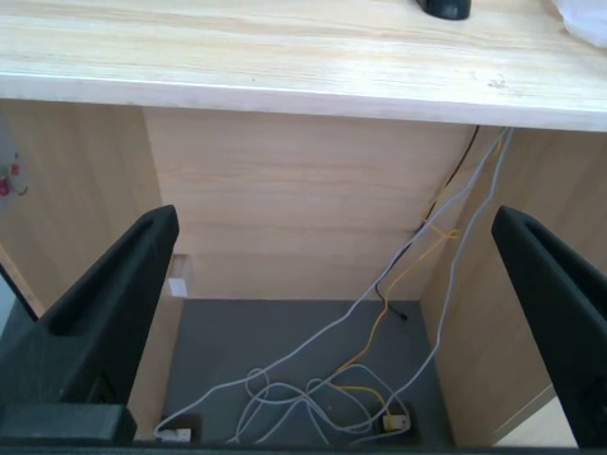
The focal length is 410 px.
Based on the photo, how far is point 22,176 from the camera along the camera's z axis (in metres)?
0.428

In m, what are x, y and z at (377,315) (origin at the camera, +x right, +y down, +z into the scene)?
(0.215, 0.263, 1.224)

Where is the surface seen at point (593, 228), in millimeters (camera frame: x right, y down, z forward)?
(445, 1, 630)

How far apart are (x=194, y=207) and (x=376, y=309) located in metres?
0.614

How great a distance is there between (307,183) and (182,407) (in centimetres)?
63.8

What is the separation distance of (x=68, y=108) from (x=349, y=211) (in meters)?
0.641

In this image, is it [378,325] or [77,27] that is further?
[378,325]

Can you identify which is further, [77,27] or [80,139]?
[80,139]

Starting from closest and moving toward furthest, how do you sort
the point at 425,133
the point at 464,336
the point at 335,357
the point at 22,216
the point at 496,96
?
the point at 496,96
the point at 22,216
the point at 425,133
the point at 464,336
the point at 335,357

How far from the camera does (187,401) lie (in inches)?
40.63

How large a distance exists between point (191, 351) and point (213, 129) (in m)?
0.614

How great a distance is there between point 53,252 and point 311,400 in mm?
781

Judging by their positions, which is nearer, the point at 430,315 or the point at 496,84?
the point at 496,84

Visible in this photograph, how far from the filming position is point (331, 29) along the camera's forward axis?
368 millimetres

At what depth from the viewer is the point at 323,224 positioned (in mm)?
1032

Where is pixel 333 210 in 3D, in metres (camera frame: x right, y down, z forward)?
(0.067, -0.040, 0.997)

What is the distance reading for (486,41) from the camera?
1.265ft

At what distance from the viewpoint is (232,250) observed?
1088mm

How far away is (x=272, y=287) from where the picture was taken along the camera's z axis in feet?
3.974

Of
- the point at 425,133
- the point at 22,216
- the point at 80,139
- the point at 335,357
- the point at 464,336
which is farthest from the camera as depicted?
the point at 335,357

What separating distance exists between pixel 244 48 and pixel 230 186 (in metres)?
0.614

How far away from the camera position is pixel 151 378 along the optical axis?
93.9cm

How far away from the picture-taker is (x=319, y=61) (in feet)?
1.083
